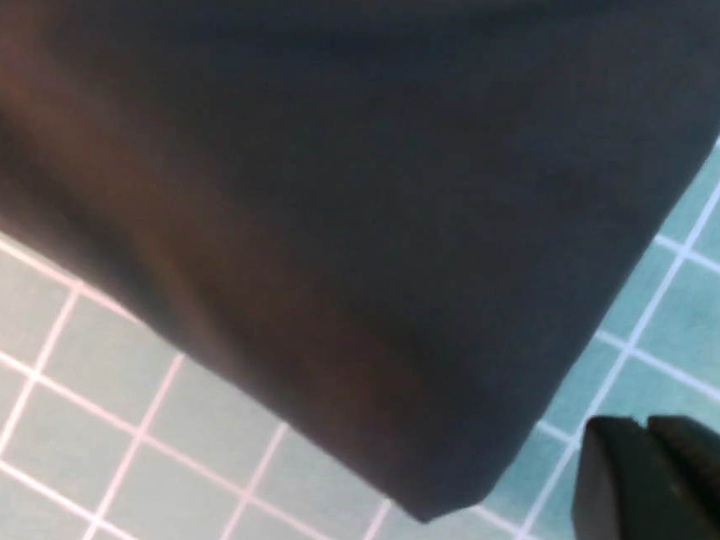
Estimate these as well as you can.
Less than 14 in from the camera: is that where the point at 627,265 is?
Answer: Yep
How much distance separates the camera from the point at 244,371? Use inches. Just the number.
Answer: 10.8
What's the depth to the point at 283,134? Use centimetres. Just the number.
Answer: 26.6
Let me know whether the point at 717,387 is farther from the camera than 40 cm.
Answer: Nope
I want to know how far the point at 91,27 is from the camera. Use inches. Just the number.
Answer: 10.6
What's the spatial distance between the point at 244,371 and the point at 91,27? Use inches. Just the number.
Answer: 5.3
